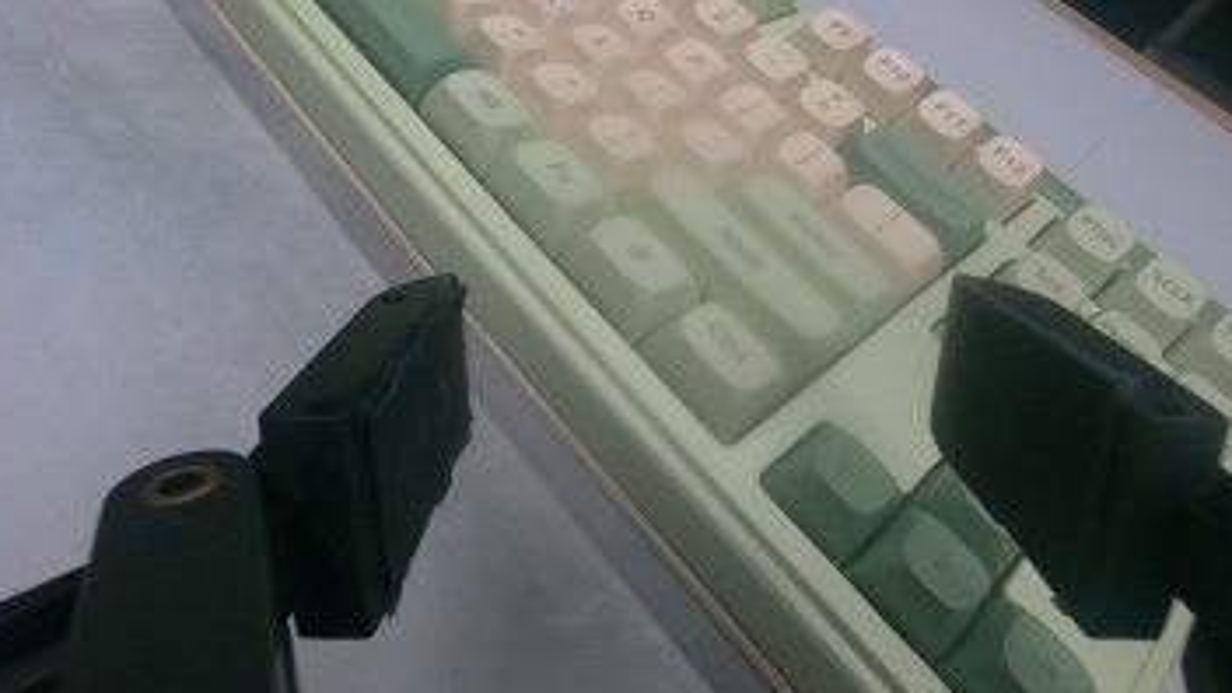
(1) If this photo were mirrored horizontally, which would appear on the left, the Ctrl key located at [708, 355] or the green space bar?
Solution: the Ctrl key
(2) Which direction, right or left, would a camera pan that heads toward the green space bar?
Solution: left
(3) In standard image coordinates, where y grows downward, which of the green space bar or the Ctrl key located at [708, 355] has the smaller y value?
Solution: the green space bar
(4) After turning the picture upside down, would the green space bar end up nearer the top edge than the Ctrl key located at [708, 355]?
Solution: no
